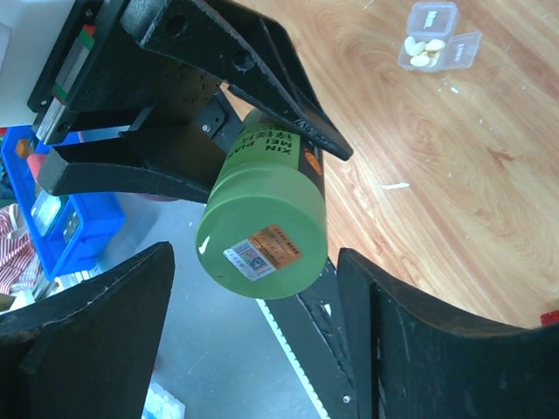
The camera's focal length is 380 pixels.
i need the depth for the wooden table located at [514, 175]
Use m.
0.331
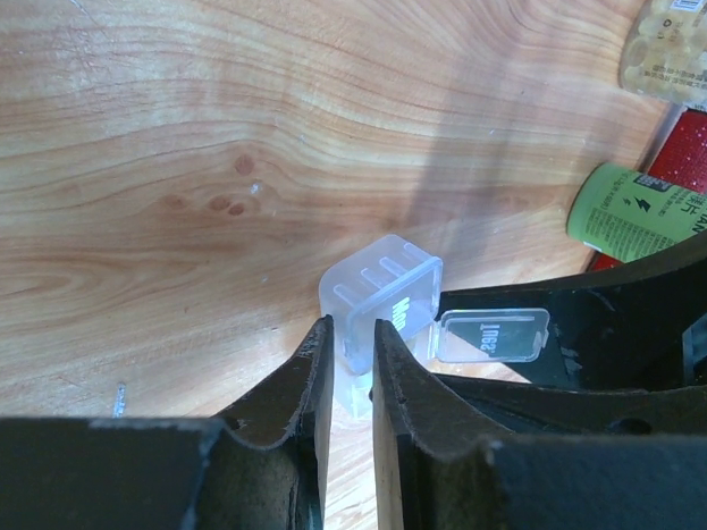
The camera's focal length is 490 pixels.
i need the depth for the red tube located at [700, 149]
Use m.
0.319
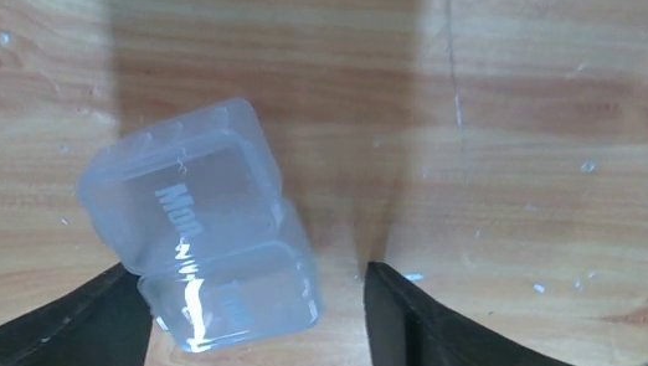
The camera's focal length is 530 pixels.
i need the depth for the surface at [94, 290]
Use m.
0.108
